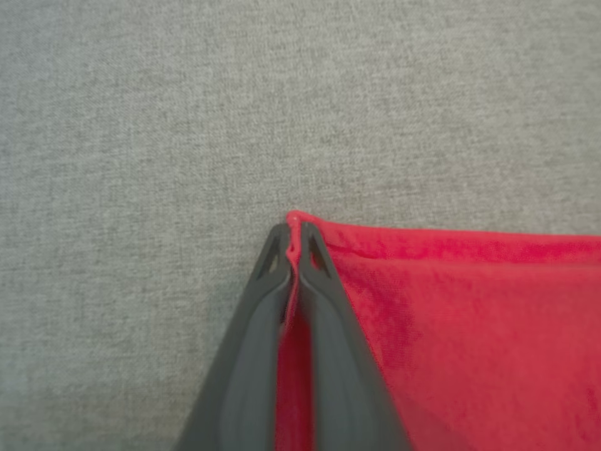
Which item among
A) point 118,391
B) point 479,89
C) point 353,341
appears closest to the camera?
point 353,341

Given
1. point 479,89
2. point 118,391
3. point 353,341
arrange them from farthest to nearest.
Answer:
point 479,89 > point 118,391 > point 353,341

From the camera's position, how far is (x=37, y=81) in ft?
0.354

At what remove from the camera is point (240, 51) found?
0.110 m

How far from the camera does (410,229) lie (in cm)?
9.6

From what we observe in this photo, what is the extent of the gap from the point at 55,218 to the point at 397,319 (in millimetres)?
115

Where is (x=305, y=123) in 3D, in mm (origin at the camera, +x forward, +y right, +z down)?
(103, 2, -35)

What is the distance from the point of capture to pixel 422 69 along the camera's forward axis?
0.109 metres

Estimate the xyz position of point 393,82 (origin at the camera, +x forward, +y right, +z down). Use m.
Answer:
(0.107, 0.033, -0.050)

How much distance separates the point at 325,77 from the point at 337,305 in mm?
80

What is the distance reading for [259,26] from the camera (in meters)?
0.112

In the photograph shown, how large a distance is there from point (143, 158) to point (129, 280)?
0.041 m

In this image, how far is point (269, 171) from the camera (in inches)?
3.93

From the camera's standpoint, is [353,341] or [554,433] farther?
[554,433]

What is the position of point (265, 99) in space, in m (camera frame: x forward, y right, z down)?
(0.105, -0.012, -0.045)

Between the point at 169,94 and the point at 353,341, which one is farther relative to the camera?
the point at 169,94

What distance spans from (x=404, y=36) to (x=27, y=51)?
0.150 m

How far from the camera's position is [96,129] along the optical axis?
4.05 inches

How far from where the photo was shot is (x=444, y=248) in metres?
0.096

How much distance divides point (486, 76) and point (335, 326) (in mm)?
103

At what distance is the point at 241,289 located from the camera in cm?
9.3

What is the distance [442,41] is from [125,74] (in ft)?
0.390

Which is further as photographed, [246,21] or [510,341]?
[246,21]
